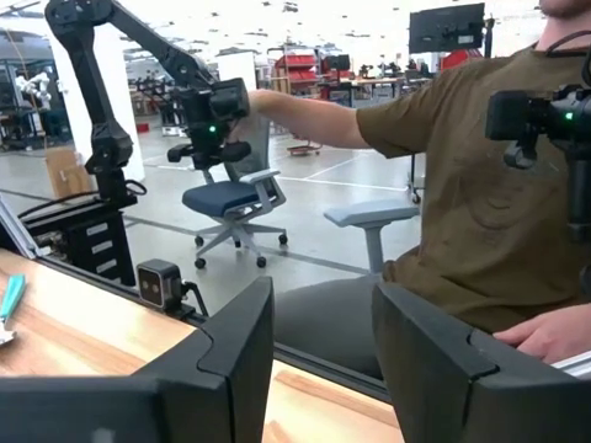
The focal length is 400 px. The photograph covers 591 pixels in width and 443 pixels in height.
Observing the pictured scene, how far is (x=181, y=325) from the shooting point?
1.395 ft

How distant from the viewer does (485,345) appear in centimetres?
6.9

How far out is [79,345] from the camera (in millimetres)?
401

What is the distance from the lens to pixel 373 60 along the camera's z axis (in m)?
4.408

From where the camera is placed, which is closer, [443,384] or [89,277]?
[443,384]

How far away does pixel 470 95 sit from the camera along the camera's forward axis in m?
0.595

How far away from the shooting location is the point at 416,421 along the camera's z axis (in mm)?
78

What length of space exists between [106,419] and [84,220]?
86.7 cm

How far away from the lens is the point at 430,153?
0.632 m

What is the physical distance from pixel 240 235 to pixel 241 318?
2.576 meters

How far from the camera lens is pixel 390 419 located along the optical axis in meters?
0.291

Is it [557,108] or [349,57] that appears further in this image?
[349,57]

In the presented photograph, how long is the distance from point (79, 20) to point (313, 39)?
404.0cm

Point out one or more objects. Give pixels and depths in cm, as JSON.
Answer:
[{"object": "olive shirt", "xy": [480, 185], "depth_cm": 56.1}]

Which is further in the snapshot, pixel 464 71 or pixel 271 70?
pixel 271 70

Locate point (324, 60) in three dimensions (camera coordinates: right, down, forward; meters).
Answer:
(0.316, -1.769, 4.404)

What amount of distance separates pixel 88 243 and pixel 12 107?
4.699 m

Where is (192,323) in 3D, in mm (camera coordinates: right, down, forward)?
(-113, 111, 432)
